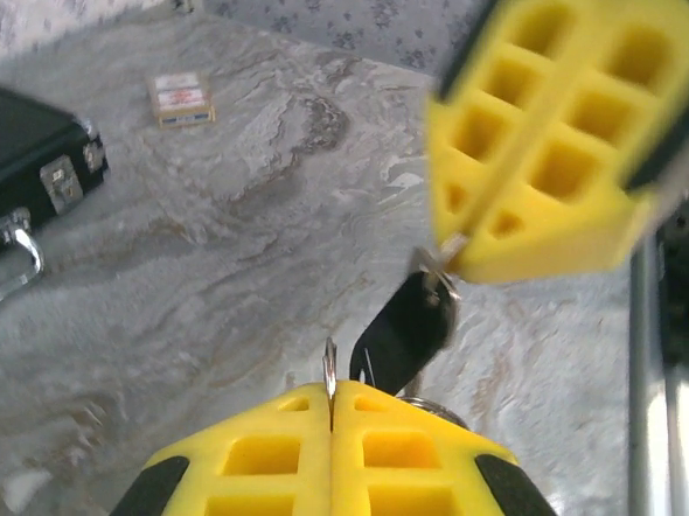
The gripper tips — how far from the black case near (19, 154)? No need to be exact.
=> 340 mm.
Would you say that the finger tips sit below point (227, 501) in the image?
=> No.
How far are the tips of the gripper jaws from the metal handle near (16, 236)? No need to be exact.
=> 324 mm.
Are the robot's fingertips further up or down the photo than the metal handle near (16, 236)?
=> Down.
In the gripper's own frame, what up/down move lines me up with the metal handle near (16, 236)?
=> Down 69 mm.
